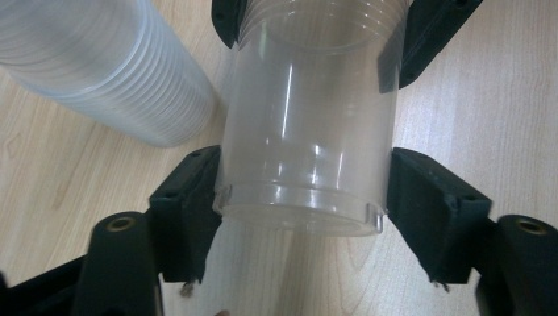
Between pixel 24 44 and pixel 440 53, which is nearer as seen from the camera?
pixel 24 44

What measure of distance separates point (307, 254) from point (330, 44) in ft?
0.452

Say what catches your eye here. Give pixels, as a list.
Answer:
- clear cup (305, 132)

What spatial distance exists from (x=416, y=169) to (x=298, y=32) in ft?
0.177

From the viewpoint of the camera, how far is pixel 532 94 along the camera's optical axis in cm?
21.2

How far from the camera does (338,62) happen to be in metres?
0.084

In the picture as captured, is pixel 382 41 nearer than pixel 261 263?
Yes

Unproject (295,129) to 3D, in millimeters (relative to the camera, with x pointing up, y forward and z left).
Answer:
(8, 82, -5)

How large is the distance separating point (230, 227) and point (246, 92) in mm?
123

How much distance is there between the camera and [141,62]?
13.2 centimetres

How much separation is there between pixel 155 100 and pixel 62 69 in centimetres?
4.4

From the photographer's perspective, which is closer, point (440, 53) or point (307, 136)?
point (307, 136)

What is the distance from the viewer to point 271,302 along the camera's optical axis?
175 mm

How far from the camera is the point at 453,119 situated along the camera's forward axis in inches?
8.23

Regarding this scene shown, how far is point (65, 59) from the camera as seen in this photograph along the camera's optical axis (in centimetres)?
10.8

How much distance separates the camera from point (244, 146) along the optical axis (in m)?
0.087

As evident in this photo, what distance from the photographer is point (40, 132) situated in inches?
8.88

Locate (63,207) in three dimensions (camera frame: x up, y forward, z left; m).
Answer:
(-0.035, 0.203, 0.154)
